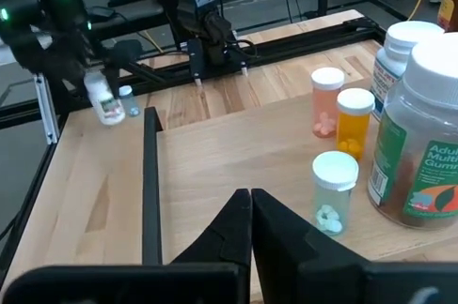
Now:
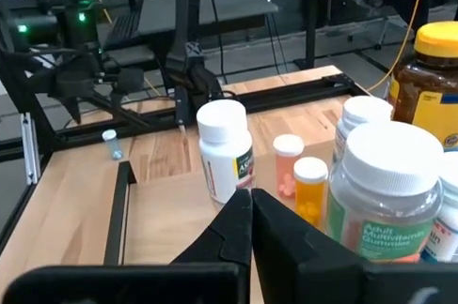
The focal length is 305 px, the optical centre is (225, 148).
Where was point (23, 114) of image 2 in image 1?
[36, 75]
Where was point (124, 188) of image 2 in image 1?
[153, 135]
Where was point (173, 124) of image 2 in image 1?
[189, 78]
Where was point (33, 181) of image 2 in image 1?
[53, 141]
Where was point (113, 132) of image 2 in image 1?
[129, 88]
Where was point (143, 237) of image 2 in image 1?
[176, 183]
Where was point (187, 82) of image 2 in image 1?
[202, 32]
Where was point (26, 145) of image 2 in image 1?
[42, 106]
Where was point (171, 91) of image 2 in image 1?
[184, 45]
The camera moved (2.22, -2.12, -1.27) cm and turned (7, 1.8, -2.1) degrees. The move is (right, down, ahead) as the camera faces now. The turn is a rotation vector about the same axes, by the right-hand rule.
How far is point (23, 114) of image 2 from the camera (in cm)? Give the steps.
In image 1: (36, 75)
Lens distortion: small
With the camera's turn undone = (36, 75) rotated by (-7, -1.8, 2.1) degrees = (29, 105)
Parallax in y = 105 − 114 = -9 px, too small to triangulate
Estimated depth ≈ 65.2 cm
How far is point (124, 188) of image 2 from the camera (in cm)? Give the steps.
In image 1: (153, 135)
Lens distortion: small
With the camera's turn undone = (153, 135) rotated by (-7, -1.8, 2.1) degrees = (143, 170)
Parallax in x = 143 − 124 = 19 px
Pixels from centre = 143 − 225 = -82 px
Depth = (focal length × move right − pixels from centre × move ahead) / parallax = (305 × 2.22 − (-82) × (-1.27)) / 19 = (677.1 − 104.14) / 19 = 572.96 / 19 = 30.2 cm
